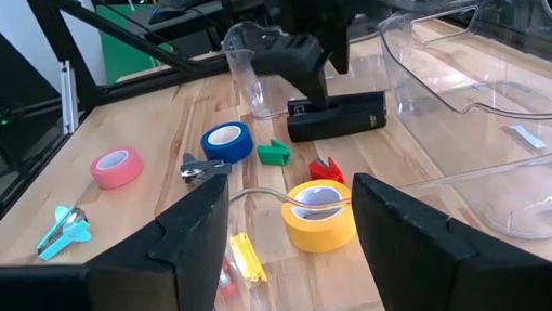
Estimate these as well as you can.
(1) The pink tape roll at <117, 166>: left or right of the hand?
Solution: left
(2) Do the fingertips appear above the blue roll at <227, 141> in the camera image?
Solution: no
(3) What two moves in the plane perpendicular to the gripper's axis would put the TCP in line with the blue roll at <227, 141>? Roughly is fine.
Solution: left: 5 cm and down: 11 cm
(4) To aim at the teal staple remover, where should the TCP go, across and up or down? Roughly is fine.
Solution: left: 21 cm and down: 17 cm
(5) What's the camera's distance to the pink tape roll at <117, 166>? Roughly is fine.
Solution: approximately 43 cm
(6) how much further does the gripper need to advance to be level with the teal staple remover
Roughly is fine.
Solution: approximately 20 cm
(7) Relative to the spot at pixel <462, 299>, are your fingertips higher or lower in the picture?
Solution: higher
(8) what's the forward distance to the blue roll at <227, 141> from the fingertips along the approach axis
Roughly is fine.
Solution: approximately 30 cm
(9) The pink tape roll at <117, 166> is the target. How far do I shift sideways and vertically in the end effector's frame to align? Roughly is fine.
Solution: left: 19 cm and down: 14 cm
